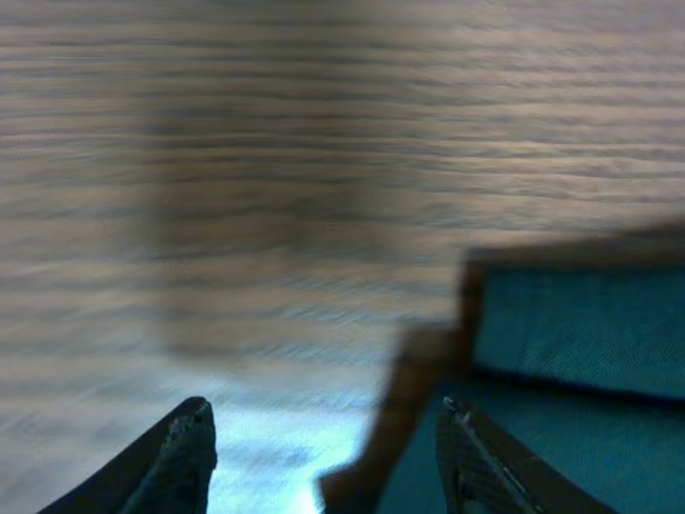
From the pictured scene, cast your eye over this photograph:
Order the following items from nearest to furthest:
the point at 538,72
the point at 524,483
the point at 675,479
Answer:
the point at 524,483
the point at 675,479
the point at 538,72

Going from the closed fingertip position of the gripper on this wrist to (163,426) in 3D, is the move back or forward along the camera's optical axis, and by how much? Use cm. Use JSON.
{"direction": "back", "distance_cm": 1.8}

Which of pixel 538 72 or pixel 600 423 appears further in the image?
pixel 538 72

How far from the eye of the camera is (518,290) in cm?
14.7

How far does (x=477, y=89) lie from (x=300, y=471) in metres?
0.138

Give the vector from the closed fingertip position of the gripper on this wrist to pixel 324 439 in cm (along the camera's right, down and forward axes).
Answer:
(-0.2, 2.5, 5.5)

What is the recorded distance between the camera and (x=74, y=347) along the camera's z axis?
13.9 centimetres

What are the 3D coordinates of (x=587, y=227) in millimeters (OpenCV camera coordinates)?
(84, -10, 160)

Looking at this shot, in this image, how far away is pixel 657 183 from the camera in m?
0.163

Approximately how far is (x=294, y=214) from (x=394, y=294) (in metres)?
0.041

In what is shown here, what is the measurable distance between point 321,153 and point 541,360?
0.305 ft

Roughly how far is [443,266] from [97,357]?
113mm

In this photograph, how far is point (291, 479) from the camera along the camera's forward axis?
150mm

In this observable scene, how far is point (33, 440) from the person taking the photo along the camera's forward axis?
13.8 centimetres

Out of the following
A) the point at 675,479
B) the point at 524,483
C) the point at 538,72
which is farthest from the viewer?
the point at 538,72

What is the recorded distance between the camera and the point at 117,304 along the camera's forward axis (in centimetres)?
14.0

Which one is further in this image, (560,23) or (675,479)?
(560,23)

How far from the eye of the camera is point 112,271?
0.140 m

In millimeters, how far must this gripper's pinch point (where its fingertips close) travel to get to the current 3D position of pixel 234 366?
59

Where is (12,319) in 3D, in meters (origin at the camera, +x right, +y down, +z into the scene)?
(-0.100, 0.019, 0.136)

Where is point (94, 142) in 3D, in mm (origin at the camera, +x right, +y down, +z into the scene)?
(-75, -35, 138)

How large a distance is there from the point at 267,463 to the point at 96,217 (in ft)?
0.309

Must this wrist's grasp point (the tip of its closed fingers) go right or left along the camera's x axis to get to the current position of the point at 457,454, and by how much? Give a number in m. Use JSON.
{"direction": "right", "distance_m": 0.024}

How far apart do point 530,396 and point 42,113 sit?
17.0cm

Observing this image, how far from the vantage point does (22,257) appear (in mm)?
136

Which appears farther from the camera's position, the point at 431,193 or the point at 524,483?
the point at 431,193

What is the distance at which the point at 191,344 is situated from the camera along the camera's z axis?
0.144 meters
